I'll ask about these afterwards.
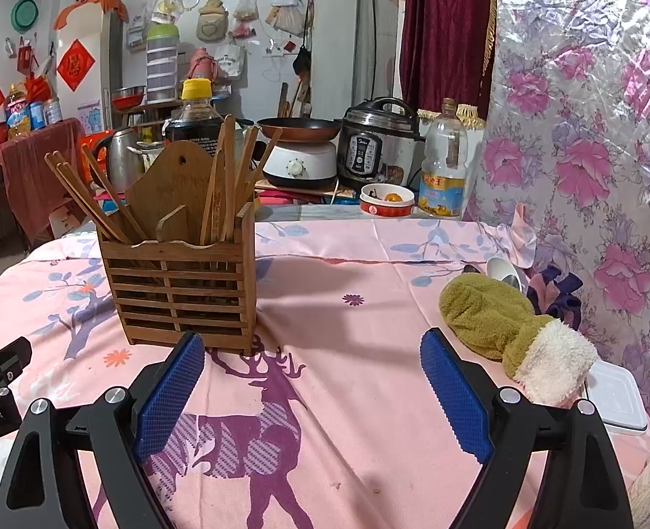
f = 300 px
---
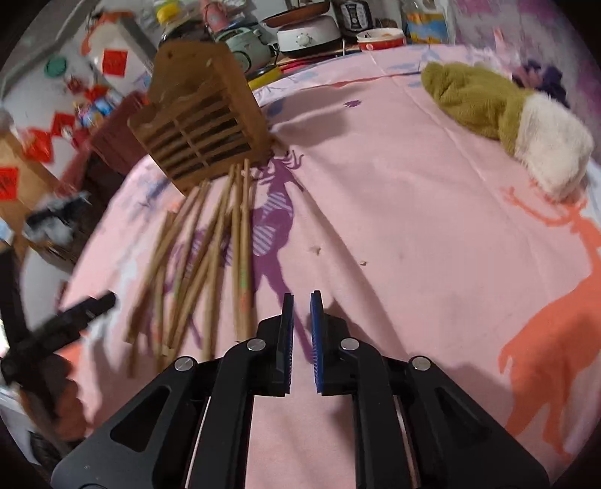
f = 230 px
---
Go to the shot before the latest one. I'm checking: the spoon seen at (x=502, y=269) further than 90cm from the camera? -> no
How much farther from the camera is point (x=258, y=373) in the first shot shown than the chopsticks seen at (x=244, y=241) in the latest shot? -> 7.2cm
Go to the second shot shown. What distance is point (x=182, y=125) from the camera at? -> about 21.5cm
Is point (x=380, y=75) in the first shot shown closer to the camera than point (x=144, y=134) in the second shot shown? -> no
